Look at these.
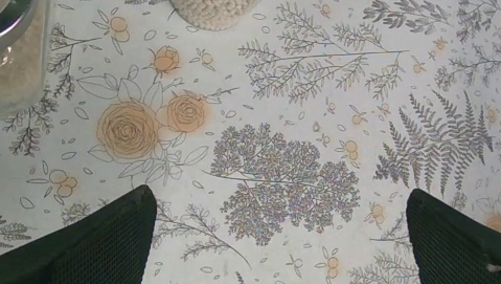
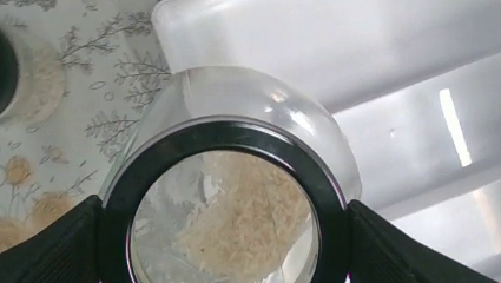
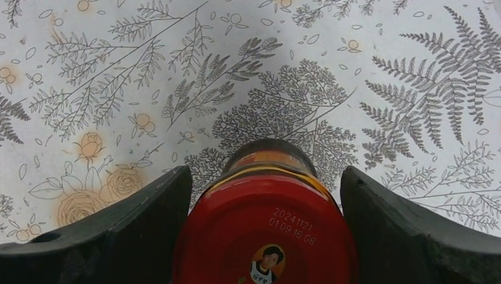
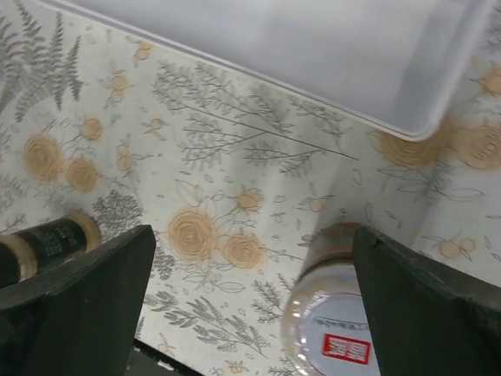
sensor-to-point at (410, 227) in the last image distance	24.2 centimetres
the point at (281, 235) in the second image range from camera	14.9 centimetres
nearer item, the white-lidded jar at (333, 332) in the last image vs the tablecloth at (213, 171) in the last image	The white-lidded jar
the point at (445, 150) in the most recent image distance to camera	22.8 centimetres
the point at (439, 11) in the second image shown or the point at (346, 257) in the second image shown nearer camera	The point at (346, 257) in the second image shown
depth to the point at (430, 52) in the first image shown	41.9 centimetres
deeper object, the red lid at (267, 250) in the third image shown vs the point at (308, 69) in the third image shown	The point at (308, 69) in the third image shown
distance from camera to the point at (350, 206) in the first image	36.8 centimetres
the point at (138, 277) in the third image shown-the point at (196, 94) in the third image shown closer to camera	The point at (138, 277) in the third image shown
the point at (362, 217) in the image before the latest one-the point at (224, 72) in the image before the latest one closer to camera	The point at (362, 217) in the image before the latest one
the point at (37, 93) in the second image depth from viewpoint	30.9 centimetres
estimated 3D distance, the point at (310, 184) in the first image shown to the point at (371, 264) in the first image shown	8.9 centimetres
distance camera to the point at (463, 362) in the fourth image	7.0 centimetres
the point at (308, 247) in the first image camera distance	35.0 centimetres
